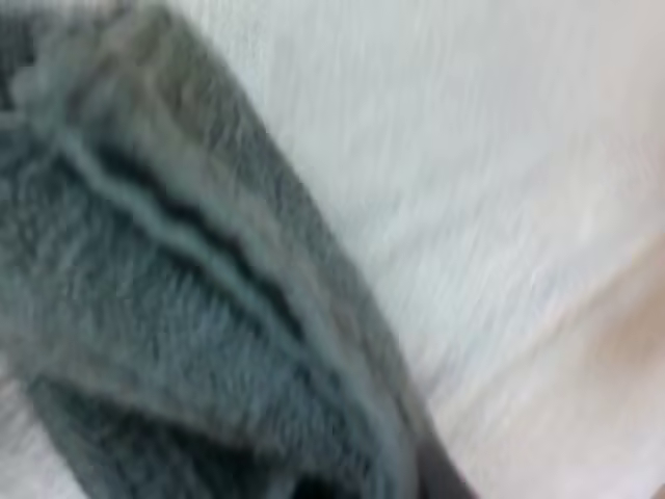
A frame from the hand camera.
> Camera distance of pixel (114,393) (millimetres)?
Roughly 122 mm
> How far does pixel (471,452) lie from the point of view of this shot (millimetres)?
Roughly 265 mm
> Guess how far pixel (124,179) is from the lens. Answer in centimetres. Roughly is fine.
Roughly 12 cm
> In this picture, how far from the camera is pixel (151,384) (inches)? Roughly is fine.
Roughly 5 in
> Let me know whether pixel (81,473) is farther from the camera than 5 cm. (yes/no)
Yes
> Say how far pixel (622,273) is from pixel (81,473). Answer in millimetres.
Roughly 279 mm
